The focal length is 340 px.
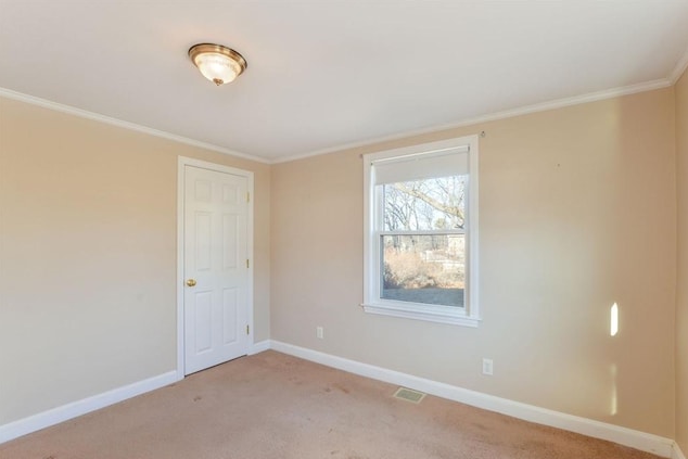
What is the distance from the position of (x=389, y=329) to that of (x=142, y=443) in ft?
6.96

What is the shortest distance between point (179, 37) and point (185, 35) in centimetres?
4

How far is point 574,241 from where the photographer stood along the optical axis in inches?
95.2

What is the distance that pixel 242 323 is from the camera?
3938 mm

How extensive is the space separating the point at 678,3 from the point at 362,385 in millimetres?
3251

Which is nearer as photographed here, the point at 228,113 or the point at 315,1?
the point at 315,1

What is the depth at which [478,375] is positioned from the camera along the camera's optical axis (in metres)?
2.78

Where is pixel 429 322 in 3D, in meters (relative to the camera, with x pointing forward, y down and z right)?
(3.04, 0.85, 0.77)

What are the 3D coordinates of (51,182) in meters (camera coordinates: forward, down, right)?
(2.54, -0.35, -2.20)

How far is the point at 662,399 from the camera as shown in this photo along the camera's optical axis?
213 centimetres

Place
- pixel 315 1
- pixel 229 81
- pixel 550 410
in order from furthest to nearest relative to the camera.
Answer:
1. pixel 550 410
2. pixel 229 81
3. pixel 315 1

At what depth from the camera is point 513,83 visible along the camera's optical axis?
2204 mm

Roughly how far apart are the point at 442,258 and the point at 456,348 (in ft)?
2.57

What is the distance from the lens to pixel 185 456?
215 centimetres

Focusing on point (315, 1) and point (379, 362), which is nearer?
point (315, 1)

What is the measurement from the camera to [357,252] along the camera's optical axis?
352cm

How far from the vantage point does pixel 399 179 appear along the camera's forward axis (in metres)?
3.25

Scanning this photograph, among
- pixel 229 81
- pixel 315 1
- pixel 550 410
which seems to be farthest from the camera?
pixel 550 410

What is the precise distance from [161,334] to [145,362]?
261 millimetres

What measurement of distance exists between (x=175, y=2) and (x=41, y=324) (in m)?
2.46

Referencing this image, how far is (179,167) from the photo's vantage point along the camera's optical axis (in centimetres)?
335

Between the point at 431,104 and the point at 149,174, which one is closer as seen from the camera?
the point at 431,104

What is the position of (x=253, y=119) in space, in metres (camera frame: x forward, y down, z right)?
(2.86, -0.93, -0.77)
